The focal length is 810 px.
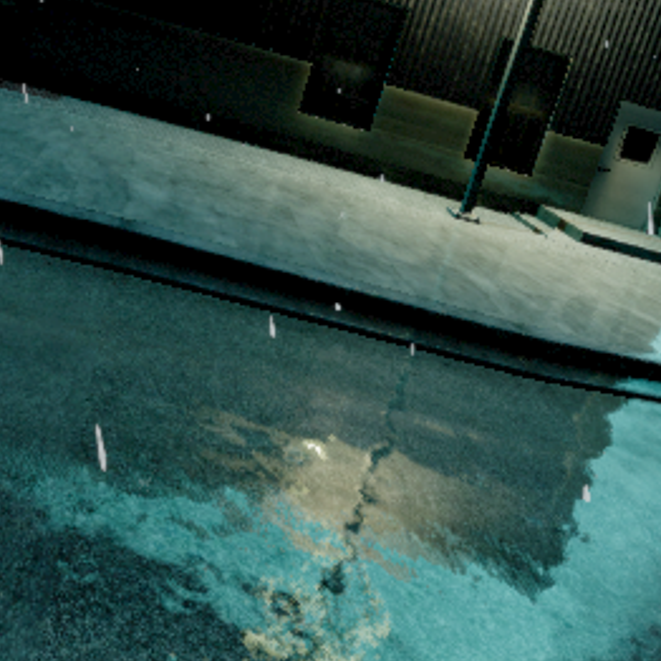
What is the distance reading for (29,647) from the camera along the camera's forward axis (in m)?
3.29

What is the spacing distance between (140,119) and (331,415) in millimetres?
10314

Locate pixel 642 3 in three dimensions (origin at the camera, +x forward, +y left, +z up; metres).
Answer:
(15.50, -6.19, 6.50)

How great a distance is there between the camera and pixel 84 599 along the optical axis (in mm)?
3597

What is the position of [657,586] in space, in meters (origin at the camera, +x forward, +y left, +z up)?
(5.35, -1.89, -1.41)

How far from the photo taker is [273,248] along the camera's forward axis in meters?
8.36

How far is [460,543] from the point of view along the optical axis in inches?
197

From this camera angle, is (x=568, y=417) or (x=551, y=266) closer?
(x=568, y=417)

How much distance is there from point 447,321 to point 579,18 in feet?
33.5

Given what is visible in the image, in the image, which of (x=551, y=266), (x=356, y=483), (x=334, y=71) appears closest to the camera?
(x=356, y=483)

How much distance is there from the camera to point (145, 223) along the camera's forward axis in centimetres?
763

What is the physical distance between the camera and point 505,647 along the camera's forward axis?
4.33 metres

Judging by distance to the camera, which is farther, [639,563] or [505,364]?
[505,364]

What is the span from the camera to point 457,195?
1653 cm

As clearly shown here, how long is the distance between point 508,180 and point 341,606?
13.6m

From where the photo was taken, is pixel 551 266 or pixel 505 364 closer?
pixel 505 364

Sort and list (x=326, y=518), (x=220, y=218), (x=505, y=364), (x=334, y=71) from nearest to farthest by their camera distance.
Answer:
1. (x=326, y=518)
2. (x=505, y=364)
3. (x=220, y=218)
4. (x=334, y=71)

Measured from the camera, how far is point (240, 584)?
4.03 metres

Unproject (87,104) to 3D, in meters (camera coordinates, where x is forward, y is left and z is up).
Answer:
(14.33, 4.56, 4.24)

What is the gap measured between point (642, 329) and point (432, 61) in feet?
24.4

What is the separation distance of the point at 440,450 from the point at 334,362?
4.04ft

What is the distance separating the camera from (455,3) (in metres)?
15.0

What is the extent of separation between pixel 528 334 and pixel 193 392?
4.04m
